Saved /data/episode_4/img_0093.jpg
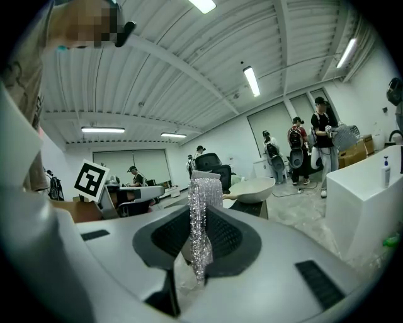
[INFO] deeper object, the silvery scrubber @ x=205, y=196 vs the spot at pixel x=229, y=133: the spot at pixel x=229, y=133
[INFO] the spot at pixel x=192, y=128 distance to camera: 4.14 m
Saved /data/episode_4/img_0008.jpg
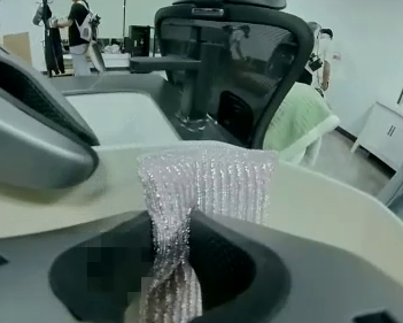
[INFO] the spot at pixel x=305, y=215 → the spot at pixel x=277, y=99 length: 0.42 m
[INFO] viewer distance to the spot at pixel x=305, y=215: 0.13 m
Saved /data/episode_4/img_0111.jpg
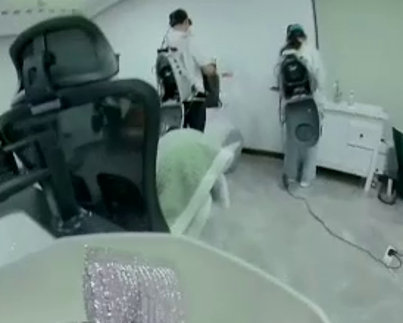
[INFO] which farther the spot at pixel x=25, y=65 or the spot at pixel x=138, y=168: the spot at pixel x=138, y=168
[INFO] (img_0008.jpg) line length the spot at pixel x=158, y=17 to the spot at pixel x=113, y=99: 0.33 m
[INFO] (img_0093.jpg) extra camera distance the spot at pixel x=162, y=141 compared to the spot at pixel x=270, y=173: 2.19 m
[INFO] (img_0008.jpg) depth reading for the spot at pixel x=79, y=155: 0.07 m
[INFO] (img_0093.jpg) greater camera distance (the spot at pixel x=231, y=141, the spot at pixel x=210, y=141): the spot at pixel x=210, y=141
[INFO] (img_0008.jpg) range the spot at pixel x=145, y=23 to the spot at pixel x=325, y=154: 4.25 m
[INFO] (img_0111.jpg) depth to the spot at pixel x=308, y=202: 2.12 m
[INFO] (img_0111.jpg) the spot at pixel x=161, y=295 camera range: 0.10 m
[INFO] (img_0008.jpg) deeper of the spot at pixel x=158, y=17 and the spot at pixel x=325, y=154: the spot at pixel x=325, y=154
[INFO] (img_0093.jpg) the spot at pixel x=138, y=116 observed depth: 2.33 m
